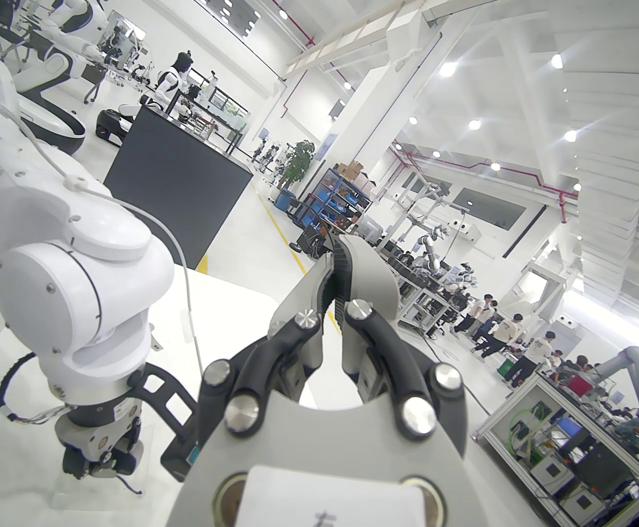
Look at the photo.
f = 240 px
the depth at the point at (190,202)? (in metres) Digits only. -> 1.67
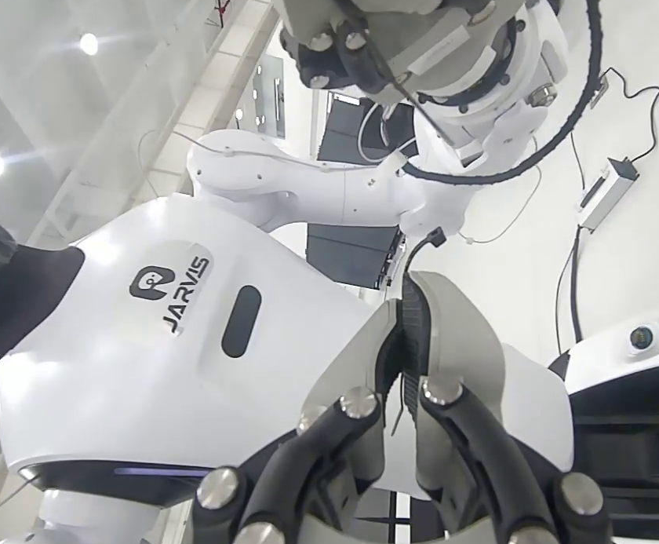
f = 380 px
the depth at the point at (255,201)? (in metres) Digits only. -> 0.52
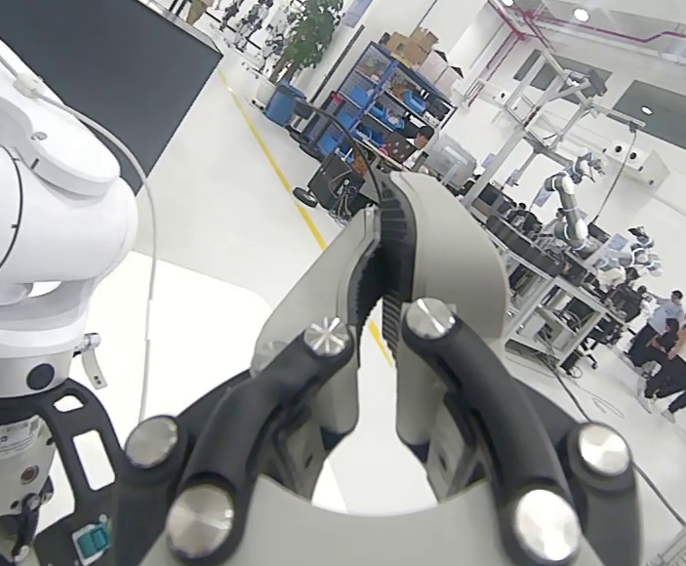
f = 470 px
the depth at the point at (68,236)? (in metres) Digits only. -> 0.26
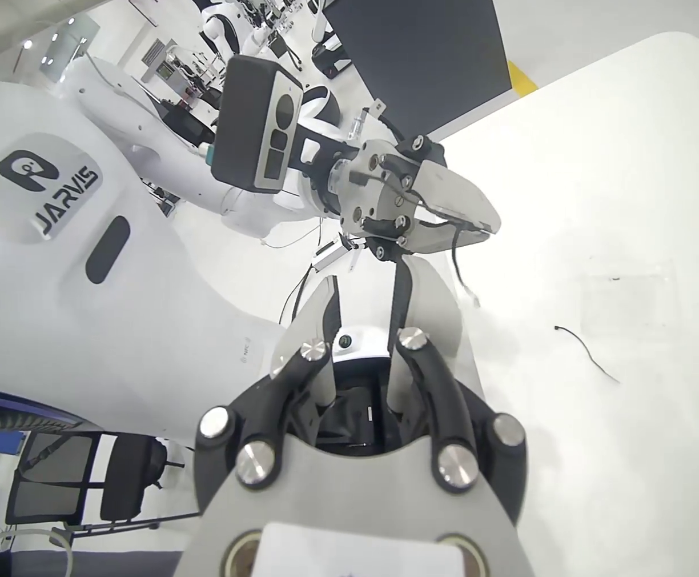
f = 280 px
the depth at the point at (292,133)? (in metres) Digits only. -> 0.16
